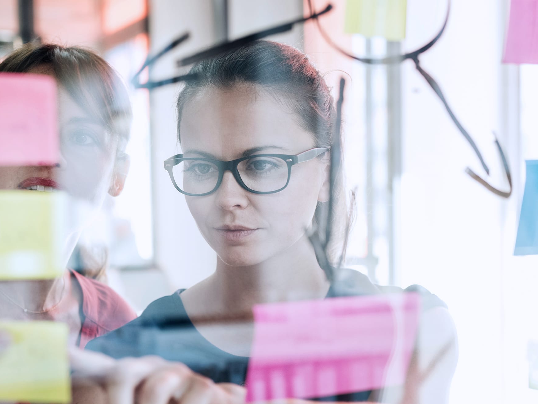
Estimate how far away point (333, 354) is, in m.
0.83
